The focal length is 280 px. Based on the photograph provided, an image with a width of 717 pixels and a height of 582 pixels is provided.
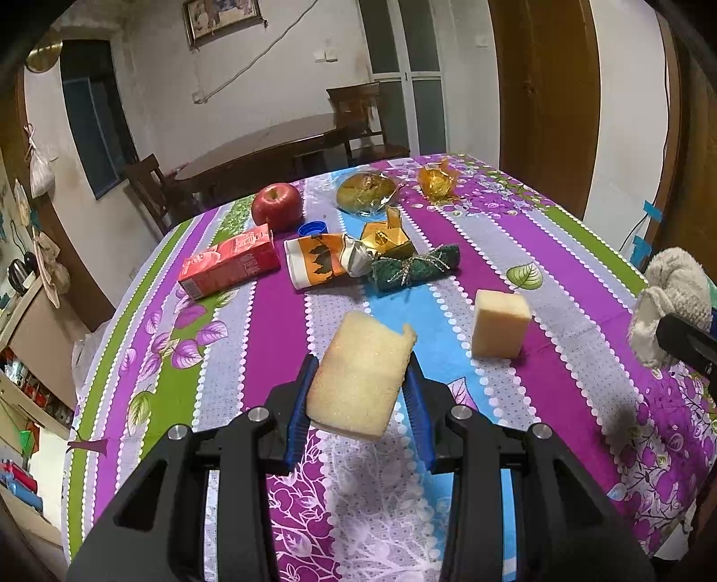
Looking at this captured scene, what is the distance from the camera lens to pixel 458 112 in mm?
2014

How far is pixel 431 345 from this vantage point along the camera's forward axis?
21.0 centimetres

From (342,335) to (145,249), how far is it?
2039 millimetres

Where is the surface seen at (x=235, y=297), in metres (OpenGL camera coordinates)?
(-0.147, -0.002, -0.298)

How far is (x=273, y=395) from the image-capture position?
0.090 meters

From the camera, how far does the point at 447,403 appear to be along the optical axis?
0.085 meters

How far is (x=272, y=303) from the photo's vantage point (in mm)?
279

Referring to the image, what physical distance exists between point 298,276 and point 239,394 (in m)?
0.130

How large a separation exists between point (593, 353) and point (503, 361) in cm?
9.0

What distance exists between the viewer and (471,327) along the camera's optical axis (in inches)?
8.53

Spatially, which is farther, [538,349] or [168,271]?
[168,271]

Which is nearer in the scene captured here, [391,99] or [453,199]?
[453,199]

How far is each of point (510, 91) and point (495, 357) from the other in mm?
2190

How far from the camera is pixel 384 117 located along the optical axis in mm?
2044

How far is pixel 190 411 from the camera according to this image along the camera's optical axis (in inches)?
7.57

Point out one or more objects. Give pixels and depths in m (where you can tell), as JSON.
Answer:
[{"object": "blue cap", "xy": [312, 229]}, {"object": "green tied cloth", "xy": [414, 268], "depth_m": 0.257}, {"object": "crushed orange cup", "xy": [320, 264], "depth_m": 0.268}, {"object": "apple", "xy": [276, 210], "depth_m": 0.363}, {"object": "gold wrapper", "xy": [385, 237], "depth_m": 0.269}, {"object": "striped tablecloth", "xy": [278, 322], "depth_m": 0.258}]

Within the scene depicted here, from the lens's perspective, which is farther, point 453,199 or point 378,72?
point 378,72

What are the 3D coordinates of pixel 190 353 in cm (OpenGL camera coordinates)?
(-18.0, -5.9, -24.5)
